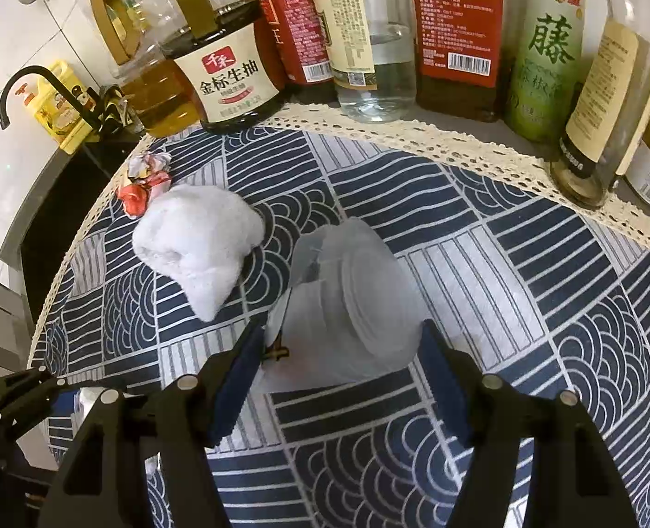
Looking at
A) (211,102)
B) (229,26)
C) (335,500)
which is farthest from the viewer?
(211,102)

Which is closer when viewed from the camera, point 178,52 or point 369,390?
point 369,390

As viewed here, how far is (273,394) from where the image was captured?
13.4cm

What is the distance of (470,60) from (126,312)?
0.312 m

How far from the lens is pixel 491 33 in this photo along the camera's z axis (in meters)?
0.112

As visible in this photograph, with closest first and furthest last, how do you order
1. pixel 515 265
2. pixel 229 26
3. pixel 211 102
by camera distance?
pixel 515 265 < pixel 229 26 < pixel 211 102

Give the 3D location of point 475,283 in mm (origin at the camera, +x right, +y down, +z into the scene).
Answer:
(78, 10, 133)

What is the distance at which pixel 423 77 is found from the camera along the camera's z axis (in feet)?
0.556

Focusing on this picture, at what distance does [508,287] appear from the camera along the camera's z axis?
12.7cm

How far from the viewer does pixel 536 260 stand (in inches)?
5.02

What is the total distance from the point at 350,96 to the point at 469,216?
0.401 feet

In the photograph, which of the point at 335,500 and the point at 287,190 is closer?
the point at 335,500

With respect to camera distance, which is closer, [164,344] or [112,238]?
[164,344]

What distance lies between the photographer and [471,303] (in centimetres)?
12.9

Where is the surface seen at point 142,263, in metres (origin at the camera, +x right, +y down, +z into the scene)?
(-0.150, 0.001, 0.199)

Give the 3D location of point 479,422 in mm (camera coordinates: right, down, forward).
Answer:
(41, 43, 60)

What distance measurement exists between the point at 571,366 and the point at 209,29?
32.0 cm

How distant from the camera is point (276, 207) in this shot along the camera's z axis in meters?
0.186

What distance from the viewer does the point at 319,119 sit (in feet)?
0.717

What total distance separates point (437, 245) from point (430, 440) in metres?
0.102

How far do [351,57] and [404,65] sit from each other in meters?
0.040

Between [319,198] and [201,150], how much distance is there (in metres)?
0.151

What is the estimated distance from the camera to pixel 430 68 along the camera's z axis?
160mm
